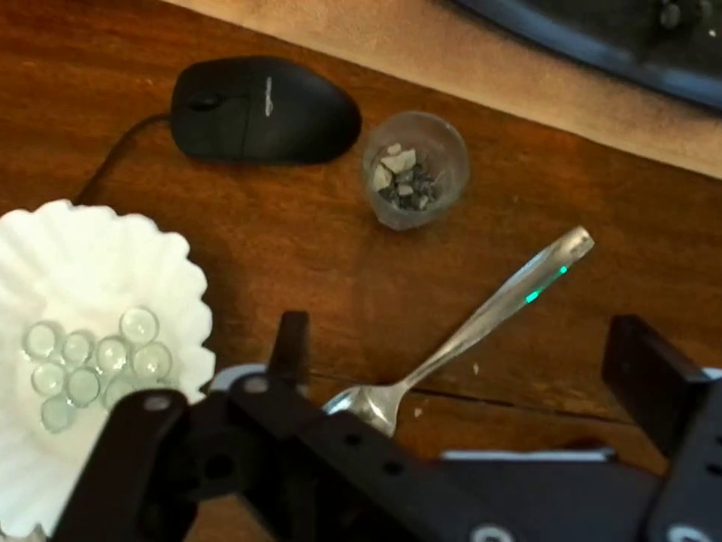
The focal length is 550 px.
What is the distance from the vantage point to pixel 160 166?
0.320m

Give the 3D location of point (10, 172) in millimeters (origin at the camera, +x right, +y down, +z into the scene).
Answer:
(-201, -57, 315)

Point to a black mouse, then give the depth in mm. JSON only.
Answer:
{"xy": [265, 109], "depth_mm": 295}

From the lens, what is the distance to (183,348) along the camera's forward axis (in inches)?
10.72

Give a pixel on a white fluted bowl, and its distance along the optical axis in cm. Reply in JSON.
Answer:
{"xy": [55, 361], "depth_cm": 28.8}

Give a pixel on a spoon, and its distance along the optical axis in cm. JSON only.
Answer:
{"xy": [490, 316], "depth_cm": 30.8}

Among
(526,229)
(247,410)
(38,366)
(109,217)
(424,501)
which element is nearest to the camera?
(424,501)

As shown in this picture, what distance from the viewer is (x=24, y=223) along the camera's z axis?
10.33 inches

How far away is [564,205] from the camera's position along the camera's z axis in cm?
32.9

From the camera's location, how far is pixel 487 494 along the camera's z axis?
85 millimetres

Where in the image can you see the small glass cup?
(415, 169)

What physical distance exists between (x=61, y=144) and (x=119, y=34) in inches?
3.02

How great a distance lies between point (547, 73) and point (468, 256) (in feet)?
0.403

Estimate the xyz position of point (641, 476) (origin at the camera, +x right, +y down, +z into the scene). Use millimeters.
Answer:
(47, 35, 94)

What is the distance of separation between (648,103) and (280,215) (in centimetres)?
23.1

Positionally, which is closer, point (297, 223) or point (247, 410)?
point (247, 410)

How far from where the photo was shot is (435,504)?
74 mm

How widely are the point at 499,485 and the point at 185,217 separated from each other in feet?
0.873

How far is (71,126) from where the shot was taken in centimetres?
32.2

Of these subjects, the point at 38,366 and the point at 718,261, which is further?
the point at 718,261

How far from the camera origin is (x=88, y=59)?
33.0 cm
